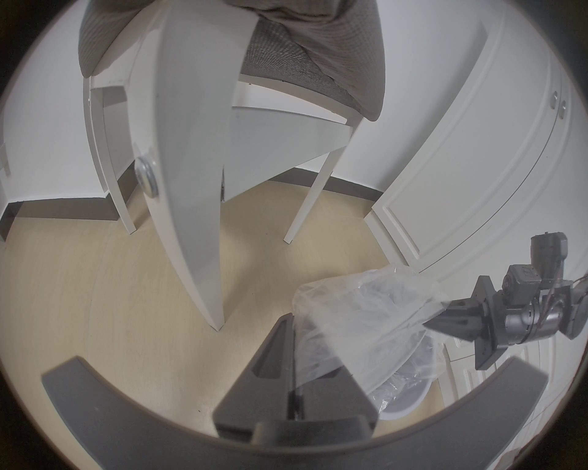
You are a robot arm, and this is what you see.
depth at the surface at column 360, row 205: 0.95m
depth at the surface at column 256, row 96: 0.43m
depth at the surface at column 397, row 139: 0.68m
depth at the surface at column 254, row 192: 0.64m
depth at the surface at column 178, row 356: 0.23m
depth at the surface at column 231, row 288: 0.37m
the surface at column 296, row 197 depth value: 0.73m
